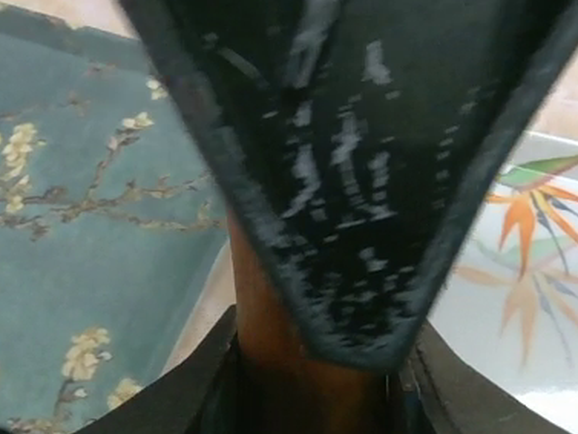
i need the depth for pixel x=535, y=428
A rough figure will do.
Depth: 0.08 metres.
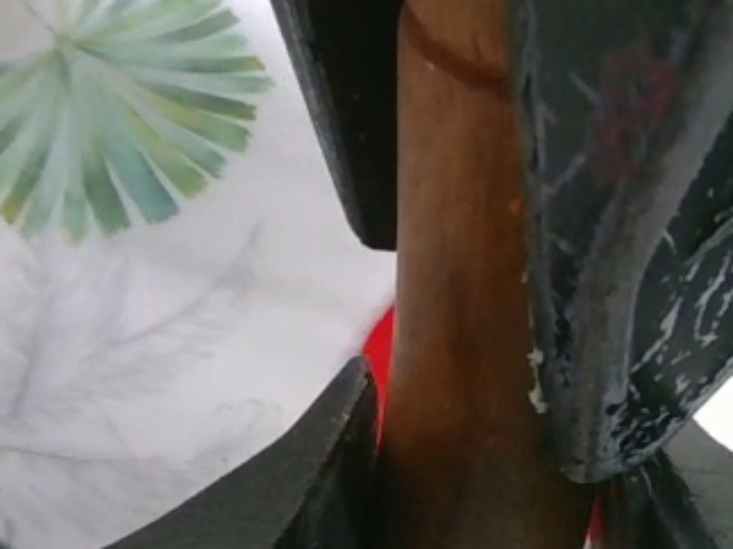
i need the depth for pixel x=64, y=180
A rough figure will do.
Depth: 0.22 metres.
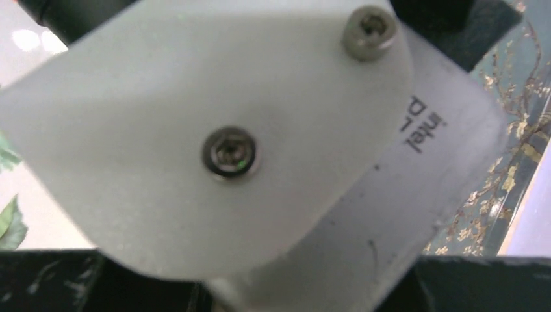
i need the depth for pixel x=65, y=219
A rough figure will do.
Depth: 0.24 metres.
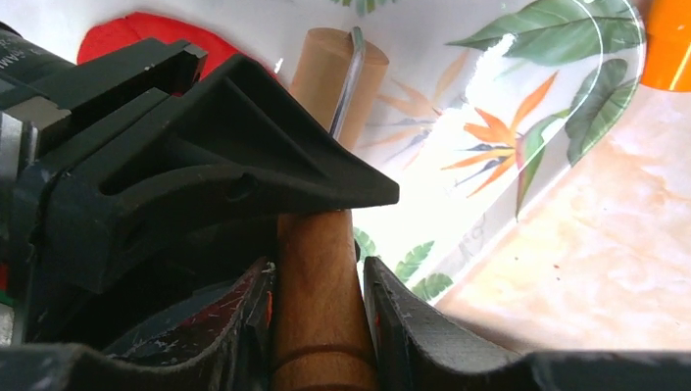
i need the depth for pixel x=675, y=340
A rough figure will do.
Depth: 0.26 metres.
